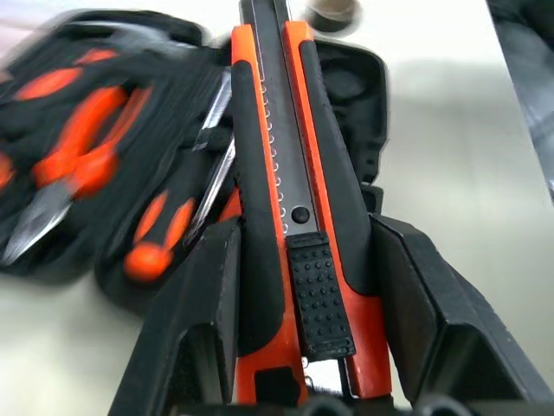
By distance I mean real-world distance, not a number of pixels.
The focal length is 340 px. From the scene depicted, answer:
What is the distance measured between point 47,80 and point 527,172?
0.348 m

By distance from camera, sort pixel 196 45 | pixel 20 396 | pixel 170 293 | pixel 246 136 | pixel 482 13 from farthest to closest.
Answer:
pixel 482 13 > pixel 196 45 > pixel 20 396 > pixel 246 136 > pixel 170 293

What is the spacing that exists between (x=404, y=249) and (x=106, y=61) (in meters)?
0.268

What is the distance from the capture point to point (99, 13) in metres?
0.285

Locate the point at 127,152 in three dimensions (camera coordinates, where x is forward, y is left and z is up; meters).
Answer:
(0.210, 0.093, 0.035)

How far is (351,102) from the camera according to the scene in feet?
0.825

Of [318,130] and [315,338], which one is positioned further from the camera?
[318,130]

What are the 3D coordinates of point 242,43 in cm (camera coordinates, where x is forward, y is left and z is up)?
(12.8, 1.3, 6.3)

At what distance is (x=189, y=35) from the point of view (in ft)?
0.924

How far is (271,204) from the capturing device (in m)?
0.095

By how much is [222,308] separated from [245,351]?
21 mm

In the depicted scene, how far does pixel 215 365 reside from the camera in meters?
0.062

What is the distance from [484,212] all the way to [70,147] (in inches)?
10.37

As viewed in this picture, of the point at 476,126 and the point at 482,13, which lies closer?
the point at 476,126

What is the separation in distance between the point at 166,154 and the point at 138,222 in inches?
1.87

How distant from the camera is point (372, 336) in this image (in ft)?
0.258

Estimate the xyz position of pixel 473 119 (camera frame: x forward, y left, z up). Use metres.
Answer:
(0.267, -0.157, 0.071)

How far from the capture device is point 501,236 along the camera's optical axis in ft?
0.684

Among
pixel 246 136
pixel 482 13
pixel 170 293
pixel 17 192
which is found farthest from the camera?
pixel 482 13

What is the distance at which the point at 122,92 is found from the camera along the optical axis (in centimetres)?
23.8

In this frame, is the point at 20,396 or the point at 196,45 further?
the point at 196,45

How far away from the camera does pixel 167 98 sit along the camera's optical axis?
9.31 inches

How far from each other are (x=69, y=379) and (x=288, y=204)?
0.473ft
